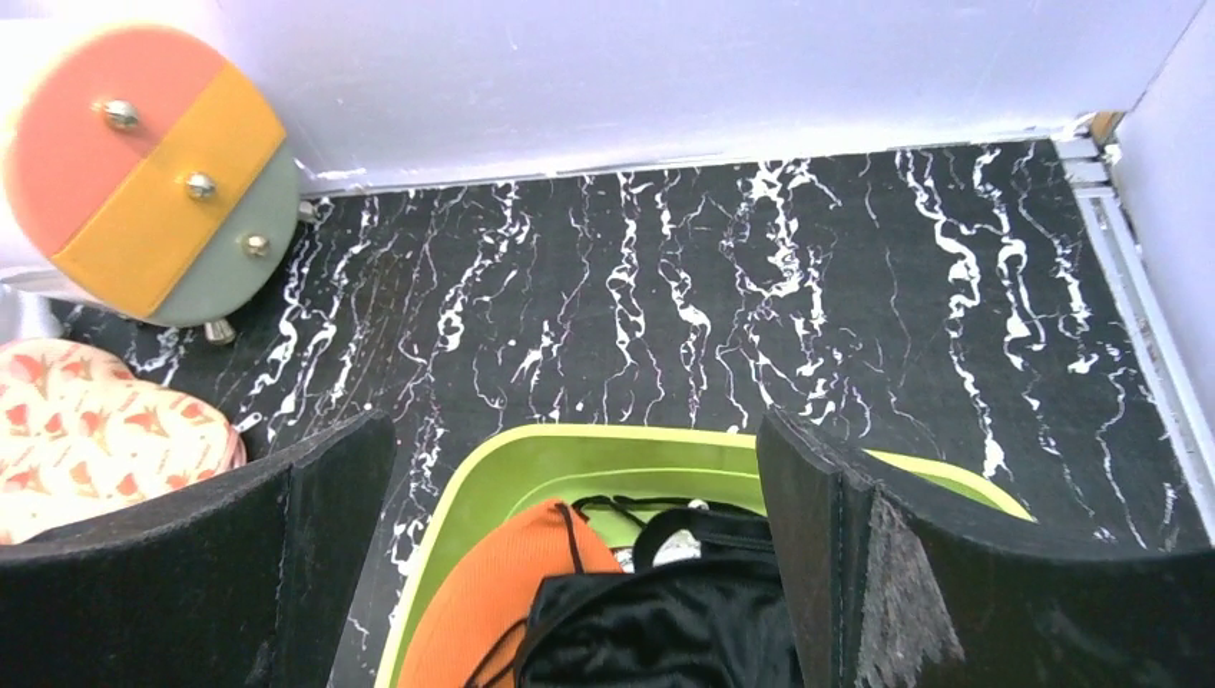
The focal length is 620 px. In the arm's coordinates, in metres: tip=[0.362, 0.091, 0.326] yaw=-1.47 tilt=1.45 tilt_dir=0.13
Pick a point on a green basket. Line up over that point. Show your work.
Green basket: at (568, 462)
Going straight down, the gripper lands at: (655, 569)
Offset right in the picture: about -0.068 m
Offset up in the picture: about 0.099 m
Picture right, in the arm's axes = (cos(yaw), sin(yaw)) = (cos(-1.47), sin(-1.47)) = (0.101, -0.995)
Picture up, in the arm's axes = (-sin(yaw), cos(yaw)) = (0.995, 0.101)
Move = offset right * picture right + offset up * picture up = -0.068 * (0.101, -0.995) + 0.099 * (0.995, 0.101) = (0.092, 0.078) m
Goal = tip + move = (0.362, 0.091) + (0.092, 0.078) = (0.454, 0.169) m
Length of the move = sqrt(0.092^2 + 0.078^2) = 0.121 m
Already lined up (within 0.02 m)? 0.121 >= 0.02, so no
